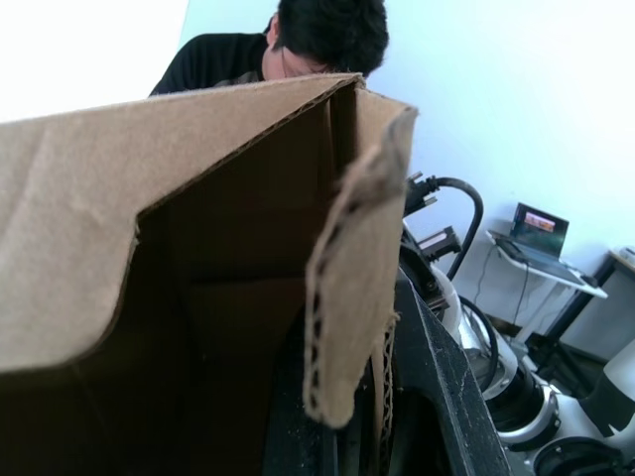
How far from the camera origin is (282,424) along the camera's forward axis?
2.37 inches

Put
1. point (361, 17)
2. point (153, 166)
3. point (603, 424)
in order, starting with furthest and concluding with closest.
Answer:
1. point (361, 17)
2. point (603, 424)
3. point (153, 166)

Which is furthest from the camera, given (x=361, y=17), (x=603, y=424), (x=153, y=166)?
(x=361, y=17)

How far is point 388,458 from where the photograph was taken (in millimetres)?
64

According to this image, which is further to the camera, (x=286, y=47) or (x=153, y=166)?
(x=286, y=47)

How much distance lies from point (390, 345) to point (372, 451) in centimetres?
1.8

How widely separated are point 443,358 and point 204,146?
0.054m

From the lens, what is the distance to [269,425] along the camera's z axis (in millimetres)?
61

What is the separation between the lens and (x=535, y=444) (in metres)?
0.310

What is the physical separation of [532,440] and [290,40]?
0.739 m

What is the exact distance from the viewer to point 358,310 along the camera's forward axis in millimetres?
62

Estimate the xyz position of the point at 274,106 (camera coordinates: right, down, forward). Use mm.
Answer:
(-7, -20, 59)

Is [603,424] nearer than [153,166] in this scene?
No

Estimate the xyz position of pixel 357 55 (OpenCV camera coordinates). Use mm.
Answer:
(75, -348, 741)

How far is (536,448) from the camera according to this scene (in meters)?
0.310

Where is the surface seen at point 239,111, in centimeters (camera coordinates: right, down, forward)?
(-1.2, -1.9, 5.8)

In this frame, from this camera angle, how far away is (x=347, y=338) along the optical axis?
61 millimetres

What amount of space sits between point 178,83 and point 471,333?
34.74 inches

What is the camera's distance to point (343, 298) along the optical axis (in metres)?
0.060

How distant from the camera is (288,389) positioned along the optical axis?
0.214ft

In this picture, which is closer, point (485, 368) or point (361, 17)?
point (485, 368)

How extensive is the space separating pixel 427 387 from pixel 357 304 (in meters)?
0.017
